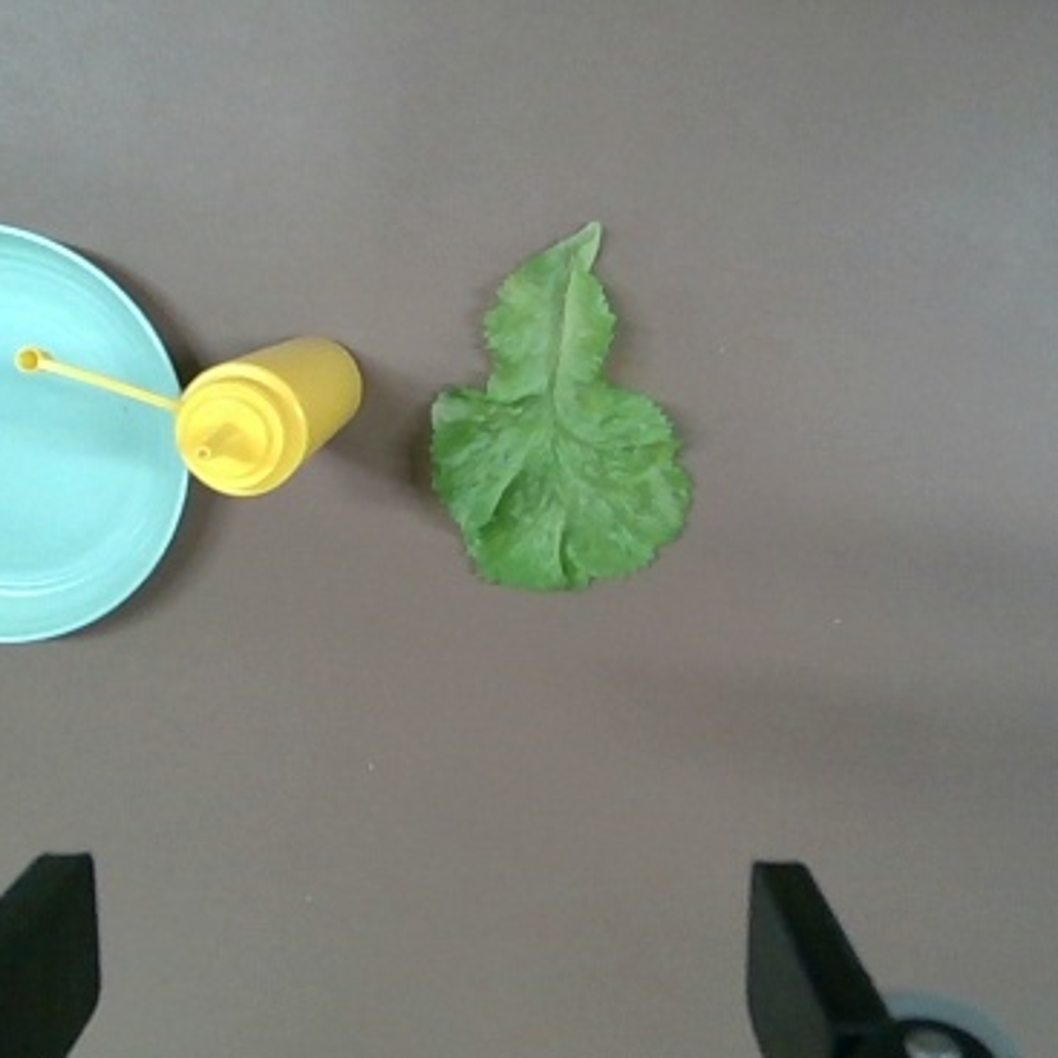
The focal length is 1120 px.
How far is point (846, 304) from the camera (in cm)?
51.1
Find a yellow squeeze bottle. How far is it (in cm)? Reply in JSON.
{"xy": [260, 413], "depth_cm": 38.4}
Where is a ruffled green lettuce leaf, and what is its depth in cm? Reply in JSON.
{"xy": [563, 439], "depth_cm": 51.9}
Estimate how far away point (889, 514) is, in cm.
52.8
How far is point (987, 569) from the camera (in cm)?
53.1
